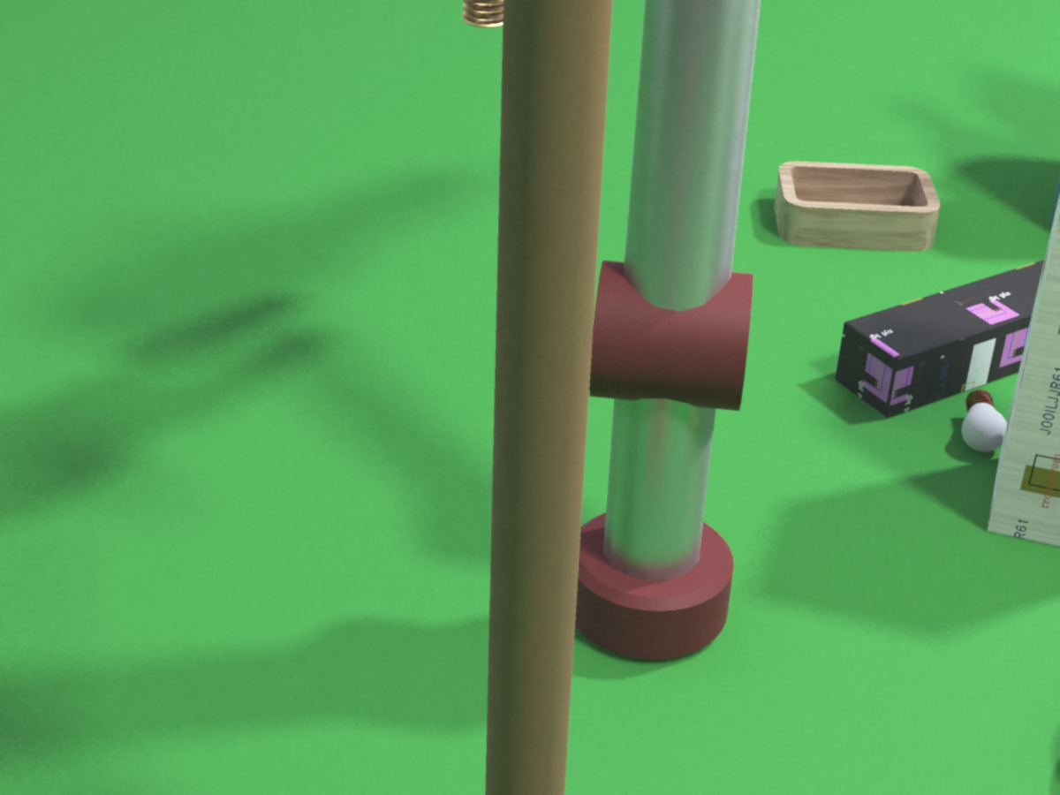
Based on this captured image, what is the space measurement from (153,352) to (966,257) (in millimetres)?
499

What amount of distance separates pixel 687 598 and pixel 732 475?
0.144 m

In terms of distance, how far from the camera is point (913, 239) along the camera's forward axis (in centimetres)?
103.2

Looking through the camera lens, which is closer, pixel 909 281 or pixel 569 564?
pixel 569 564

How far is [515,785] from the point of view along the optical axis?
1.556 feet

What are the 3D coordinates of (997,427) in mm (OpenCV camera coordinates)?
(238, 15, 841)

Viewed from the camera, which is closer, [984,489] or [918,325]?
[984,489]

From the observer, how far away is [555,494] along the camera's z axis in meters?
0.417

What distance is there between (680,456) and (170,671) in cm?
23.4

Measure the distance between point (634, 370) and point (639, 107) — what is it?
0.101 metres

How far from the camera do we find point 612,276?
2.118 feet

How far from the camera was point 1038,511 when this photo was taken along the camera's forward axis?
0.783m

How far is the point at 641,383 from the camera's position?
646 millimetres

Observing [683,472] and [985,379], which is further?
[985,379]

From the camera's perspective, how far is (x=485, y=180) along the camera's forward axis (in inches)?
43.40

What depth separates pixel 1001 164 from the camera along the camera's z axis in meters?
1.148

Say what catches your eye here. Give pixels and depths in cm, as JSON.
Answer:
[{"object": "tray", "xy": [856, 218], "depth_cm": 102.6}]

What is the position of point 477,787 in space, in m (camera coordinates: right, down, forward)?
(-0.021, 0.153, 0.650)
